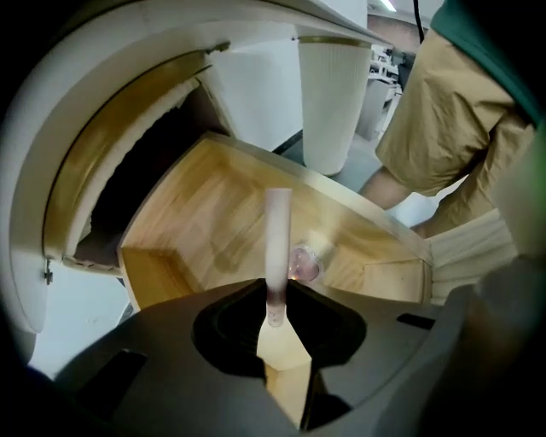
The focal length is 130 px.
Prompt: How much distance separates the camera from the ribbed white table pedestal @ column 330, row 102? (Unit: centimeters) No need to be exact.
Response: 38

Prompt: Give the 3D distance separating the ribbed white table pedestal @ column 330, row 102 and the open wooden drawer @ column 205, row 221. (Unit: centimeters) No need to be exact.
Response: 59

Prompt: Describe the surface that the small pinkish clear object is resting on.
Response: It is resting on the light wooden bottom of a drawer.

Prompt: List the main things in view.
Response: An open wooden drawer, a slim pale stick, a small pinkish clear object, a ribbed white pedestal, a person and a dark gripper are in view.

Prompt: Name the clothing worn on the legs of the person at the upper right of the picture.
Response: Tan shorts

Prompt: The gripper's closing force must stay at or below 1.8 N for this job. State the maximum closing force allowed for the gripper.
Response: The maximum closing force allowed is 1.8 N.

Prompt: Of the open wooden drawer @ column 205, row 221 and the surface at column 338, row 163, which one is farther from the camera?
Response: surface at column 338, row 163

